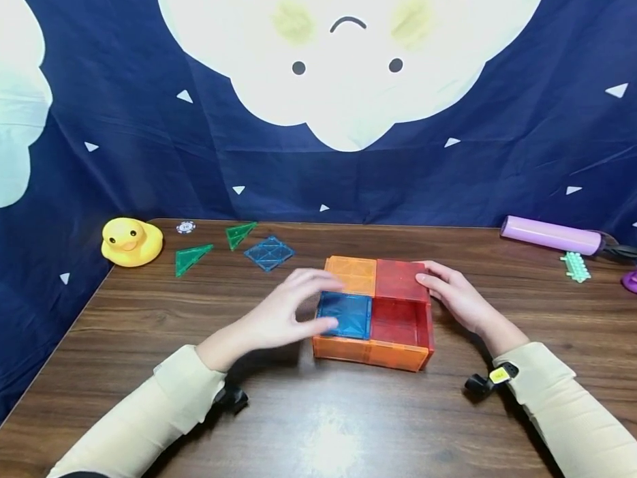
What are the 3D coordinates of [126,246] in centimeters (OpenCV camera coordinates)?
(-34.9, 1.6, 58.4)

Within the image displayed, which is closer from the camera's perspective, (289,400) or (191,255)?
(289,400)

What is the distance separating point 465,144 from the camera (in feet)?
1.813

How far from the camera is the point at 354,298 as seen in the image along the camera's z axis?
47.3 centimetres

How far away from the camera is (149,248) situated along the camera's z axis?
62.9cm

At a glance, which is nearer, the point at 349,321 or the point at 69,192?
the point at 349,321

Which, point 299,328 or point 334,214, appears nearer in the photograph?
point 299,328

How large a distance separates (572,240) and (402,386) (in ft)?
1.493

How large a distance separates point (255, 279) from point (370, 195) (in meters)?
0.294

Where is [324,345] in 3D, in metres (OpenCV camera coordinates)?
(0.009, 0.166, 0.449)

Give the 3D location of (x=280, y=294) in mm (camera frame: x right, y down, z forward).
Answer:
(-49, 79, 409)

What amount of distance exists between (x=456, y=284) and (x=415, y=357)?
137 millimetres

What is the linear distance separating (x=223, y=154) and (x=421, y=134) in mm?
344

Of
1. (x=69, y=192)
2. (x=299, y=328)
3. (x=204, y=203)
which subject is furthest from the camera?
(x=204, y=203)

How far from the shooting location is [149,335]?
20.39 inches

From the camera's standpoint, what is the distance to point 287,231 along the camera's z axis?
2.297 ft

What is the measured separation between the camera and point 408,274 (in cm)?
49.5

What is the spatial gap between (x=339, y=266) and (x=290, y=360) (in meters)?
0.178

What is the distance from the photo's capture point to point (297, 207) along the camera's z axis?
26.72 inches

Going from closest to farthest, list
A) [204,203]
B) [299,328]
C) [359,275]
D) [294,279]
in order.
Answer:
1. [299,328]
2. [294,279]
3. [359,275]
4. [204,203]

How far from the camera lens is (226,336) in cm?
39.0

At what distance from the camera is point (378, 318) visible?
54.4cm

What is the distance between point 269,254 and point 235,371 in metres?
0.246
